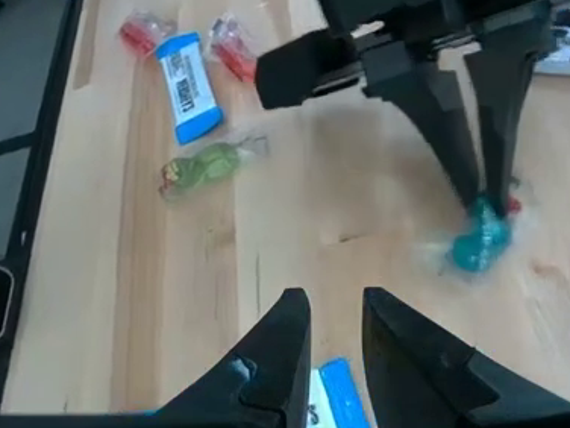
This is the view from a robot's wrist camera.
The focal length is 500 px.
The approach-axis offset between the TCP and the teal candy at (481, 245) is 0.107 m.
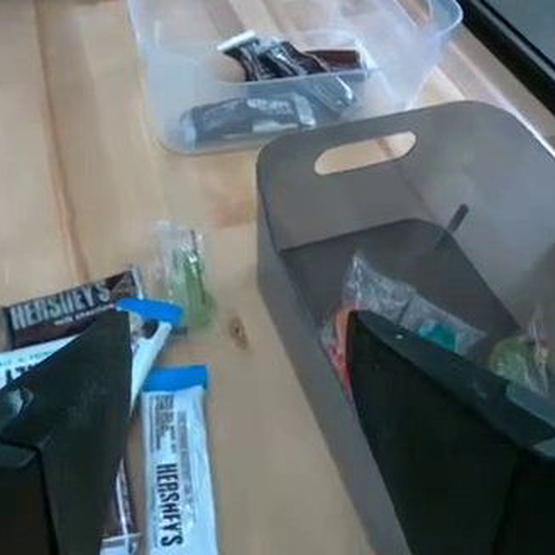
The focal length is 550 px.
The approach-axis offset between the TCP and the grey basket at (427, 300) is 0.172 m.
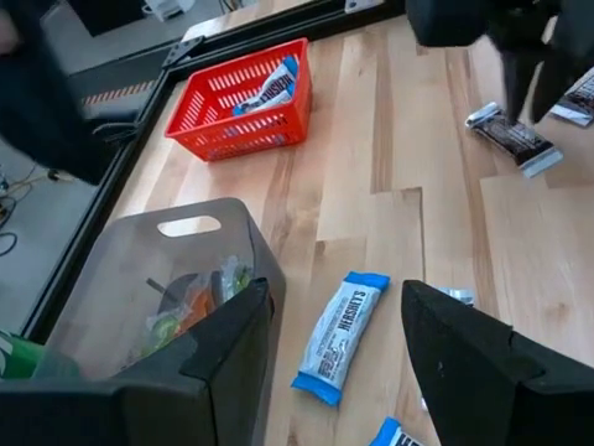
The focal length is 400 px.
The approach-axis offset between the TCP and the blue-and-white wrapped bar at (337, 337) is 0.125 m.
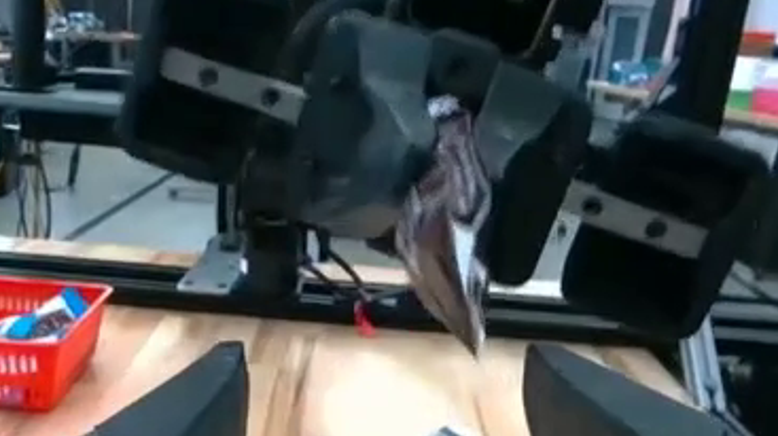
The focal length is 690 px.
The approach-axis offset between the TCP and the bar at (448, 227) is 0.027 m.
